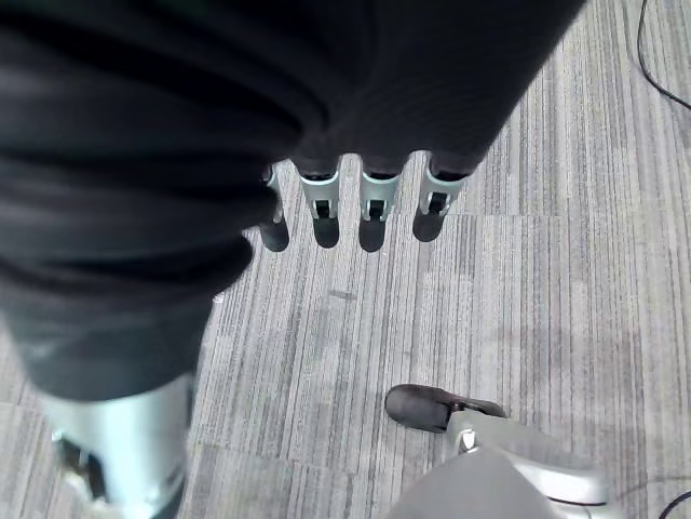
Query: Give me the range from the camera to the spot at pixel (269, 325).
A) 24.7 inches B) 12.2 inches C) 101.3 inches D) 50.0 inches
Result: A) 24.7 inches
Query: Camera-to-spot at pixel (287, 344) range?
A) 24.1 inches B) 35.0 inches
Result: A) 24.1 inches
Query: What's the depth to the spot at pixel (208, 475)?
A) 44.6 inches B) 23.7 inches C) 6.7 inches D) 12.6 inches
Result: B) 23.7 inches
Query: Depth order question: does the spot at pixel (590, 96) come after the spot at pixel (113, 320) going away from the camera?
A) No B) Yes
Result: B) Yes
Query: How far back from the lens is the spot at pixel (496, 305)?
A) 13.2 inches B) 22.3 inches C) 7.8 inches D) 37.6 inches
Result: B) 22.3 inches
